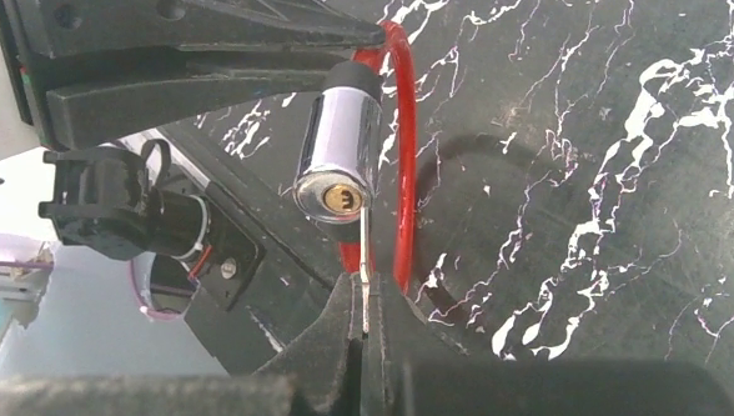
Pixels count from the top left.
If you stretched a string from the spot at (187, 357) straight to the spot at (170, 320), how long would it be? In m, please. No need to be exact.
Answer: 0.05 m.
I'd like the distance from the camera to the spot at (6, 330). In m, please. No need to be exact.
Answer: 0.79 m.
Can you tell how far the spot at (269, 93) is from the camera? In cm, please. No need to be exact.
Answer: 21 cm.
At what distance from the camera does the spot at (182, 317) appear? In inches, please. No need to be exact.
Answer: 21 in.
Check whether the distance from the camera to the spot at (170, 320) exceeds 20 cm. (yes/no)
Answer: Yes.
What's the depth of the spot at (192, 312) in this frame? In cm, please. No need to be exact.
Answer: 53 cm.
